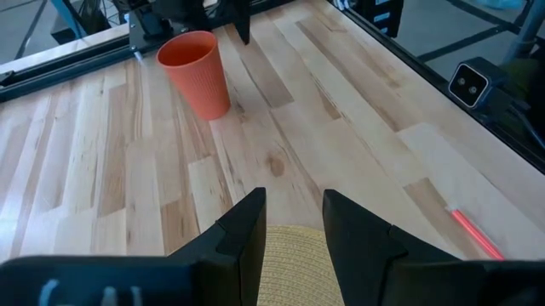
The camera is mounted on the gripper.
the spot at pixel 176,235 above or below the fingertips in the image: below
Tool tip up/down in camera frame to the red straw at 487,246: down
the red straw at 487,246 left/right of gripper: right
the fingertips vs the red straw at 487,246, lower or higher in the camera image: higher
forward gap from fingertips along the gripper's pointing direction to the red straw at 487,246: 120 millimeters
